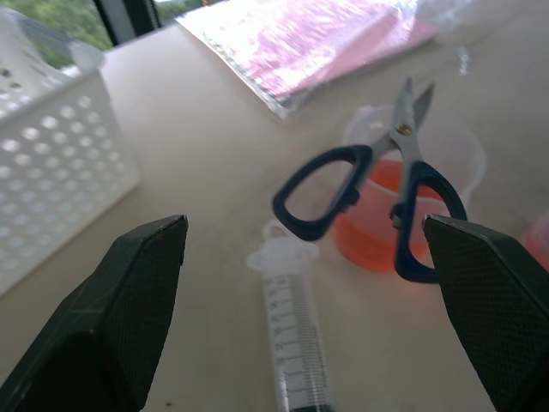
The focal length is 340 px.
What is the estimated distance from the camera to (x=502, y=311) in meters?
0.066

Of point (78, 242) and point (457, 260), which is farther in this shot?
point (78, 242)

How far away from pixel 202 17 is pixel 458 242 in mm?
540

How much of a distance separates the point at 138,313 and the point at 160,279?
1.2cm

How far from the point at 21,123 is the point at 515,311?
0.899ft

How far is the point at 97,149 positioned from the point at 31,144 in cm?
5.0

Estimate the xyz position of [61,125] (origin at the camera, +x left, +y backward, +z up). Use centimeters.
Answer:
(15.3, -24.0, 6.0)

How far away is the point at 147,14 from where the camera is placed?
36.82 inches

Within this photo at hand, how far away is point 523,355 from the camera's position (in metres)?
0.060

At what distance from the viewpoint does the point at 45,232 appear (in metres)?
0.281

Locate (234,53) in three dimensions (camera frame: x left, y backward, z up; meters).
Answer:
(0.051, -0.443, 0.206)

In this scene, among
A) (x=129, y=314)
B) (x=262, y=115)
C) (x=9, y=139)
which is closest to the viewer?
(x=129, y=314)

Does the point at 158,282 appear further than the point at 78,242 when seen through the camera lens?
No

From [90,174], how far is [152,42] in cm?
28.5

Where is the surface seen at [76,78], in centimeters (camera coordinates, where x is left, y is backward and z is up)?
(13.5, -22.9, 9.0)

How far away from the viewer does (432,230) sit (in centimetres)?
9.7

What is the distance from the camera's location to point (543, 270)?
0.068 m

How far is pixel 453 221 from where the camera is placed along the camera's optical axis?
0.092 m

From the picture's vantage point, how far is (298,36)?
1.484 feet

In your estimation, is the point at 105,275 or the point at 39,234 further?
the point at 39,234

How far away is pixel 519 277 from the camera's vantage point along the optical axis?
6.3 cm

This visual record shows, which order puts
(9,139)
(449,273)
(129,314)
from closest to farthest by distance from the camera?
(129,314) < (449,273) < (9,139)
